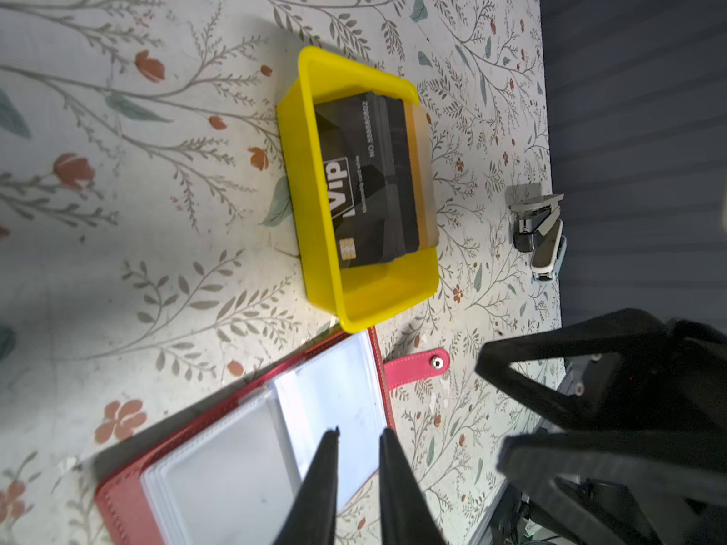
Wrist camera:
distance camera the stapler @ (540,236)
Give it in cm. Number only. 42.1
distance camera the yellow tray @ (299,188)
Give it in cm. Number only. 16.2
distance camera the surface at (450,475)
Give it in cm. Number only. 30.2
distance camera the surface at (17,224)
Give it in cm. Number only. 10.2
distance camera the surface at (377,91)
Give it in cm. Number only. 18.0
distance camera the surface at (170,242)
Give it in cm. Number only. 13.4
